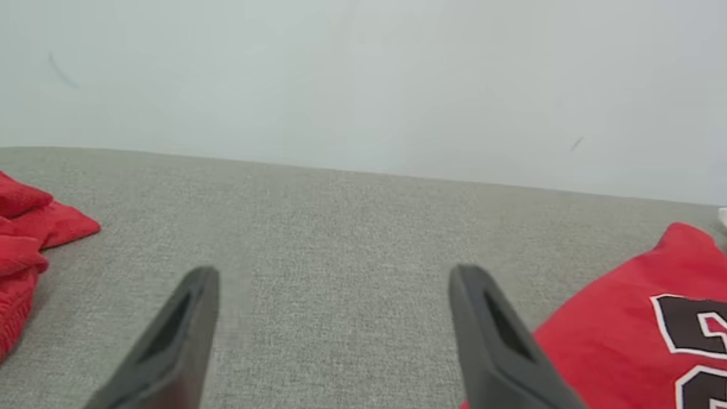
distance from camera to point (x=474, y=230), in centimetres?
38.1

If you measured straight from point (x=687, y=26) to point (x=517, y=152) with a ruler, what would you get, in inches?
8.1

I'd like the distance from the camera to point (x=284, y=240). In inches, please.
13.3

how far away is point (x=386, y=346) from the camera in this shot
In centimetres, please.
26.5

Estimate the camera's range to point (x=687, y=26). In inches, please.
23.9

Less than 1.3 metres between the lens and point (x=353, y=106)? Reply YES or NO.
YES

